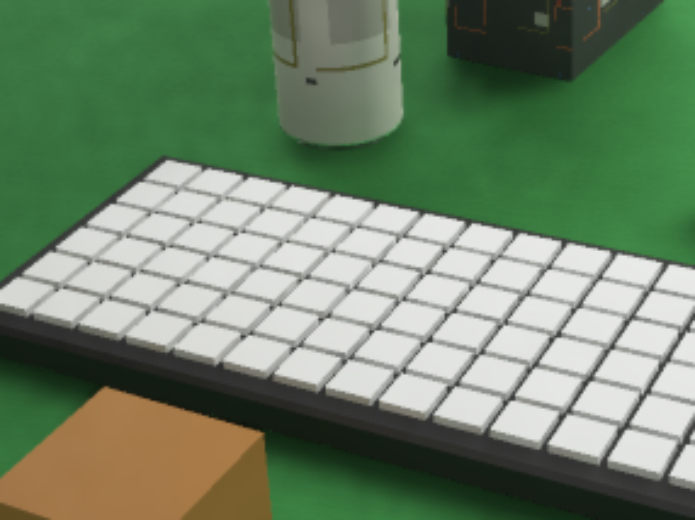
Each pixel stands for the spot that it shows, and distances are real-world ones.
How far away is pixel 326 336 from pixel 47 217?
0.547 feet

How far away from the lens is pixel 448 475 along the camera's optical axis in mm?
531

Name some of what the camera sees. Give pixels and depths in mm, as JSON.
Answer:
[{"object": "keyboard", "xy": [465, 353], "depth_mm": 562}]

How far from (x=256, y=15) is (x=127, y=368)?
0.321m

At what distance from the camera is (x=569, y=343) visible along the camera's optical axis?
563mm

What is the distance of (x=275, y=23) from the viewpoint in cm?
70.8

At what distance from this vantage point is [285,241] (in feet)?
2.089

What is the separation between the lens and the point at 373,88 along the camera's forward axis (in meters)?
0.712

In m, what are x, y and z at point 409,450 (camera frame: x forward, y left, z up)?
(0.534, -0.019, -0.058)

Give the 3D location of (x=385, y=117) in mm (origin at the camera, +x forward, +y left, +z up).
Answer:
(723, -16, 59)

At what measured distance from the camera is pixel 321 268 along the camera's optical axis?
613mm

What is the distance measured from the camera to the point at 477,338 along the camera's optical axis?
22.40 inches

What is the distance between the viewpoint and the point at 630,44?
801 mm
